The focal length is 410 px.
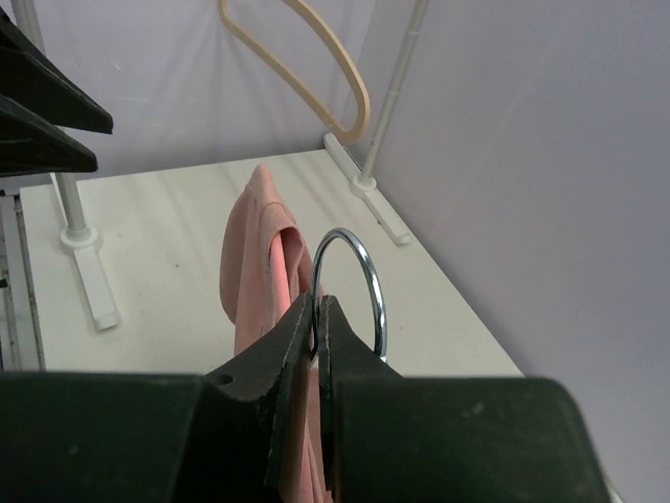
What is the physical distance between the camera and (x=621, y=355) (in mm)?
596

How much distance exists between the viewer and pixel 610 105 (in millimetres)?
535

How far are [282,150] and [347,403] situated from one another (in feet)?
3.360

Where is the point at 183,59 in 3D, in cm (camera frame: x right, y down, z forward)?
(-27.3, -35.7, 73.1)

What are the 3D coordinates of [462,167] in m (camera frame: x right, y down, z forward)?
(0.239, -0.170, 0.771)

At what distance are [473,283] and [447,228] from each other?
0.122m

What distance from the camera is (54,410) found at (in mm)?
32

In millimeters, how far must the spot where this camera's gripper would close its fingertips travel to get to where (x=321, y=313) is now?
28

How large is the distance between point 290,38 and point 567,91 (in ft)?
1.677

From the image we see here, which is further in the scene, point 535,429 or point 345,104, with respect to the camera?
point 345,104

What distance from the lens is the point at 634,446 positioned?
607 millimetres

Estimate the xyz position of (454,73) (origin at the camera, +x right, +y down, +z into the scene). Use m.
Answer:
(0.215, -0.330, 0.733)

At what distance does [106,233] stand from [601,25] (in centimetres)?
81.2

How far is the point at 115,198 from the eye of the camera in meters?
0.769

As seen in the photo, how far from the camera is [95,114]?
292mm

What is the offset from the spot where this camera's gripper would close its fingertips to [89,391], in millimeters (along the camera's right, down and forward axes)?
(-14, -6, -116)

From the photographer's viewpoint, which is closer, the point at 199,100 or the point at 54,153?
the point at 54,153

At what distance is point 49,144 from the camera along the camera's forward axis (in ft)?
0.823

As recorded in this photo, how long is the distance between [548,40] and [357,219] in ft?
1.532

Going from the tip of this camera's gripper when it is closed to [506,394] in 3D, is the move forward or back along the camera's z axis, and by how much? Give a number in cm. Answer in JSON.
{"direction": "back", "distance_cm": 11.7}

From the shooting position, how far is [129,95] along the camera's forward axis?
0.735m

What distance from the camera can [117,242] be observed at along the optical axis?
70.7 centimetres

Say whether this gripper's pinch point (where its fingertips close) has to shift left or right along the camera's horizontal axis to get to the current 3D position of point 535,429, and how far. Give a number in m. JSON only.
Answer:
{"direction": "right", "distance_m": 0.022}

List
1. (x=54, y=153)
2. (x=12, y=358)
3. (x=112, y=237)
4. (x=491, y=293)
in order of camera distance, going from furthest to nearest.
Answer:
1. (x=491, y=293)
2. (x=112, y=237)
3. (x=12, y=358)
4. (x=54, y=153)

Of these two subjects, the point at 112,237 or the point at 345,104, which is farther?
the point at 345,104

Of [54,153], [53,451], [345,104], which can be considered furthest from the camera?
[345,104]

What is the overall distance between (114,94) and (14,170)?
0.553 meters
